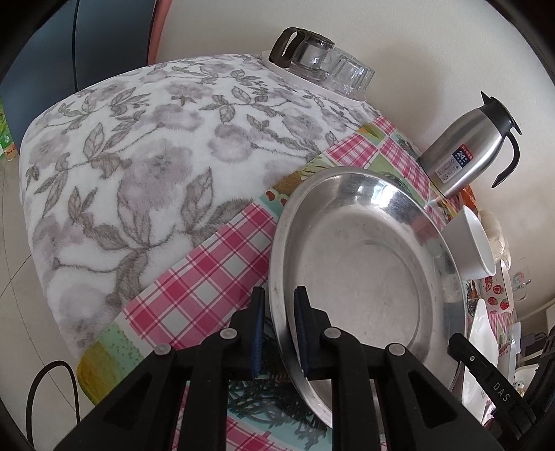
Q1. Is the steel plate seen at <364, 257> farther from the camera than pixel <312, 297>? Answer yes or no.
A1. Yes

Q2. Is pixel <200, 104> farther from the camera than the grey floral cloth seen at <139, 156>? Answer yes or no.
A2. Yes

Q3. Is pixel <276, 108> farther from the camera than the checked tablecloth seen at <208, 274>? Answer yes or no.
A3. Yes

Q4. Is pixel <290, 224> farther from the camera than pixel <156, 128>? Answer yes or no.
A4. No

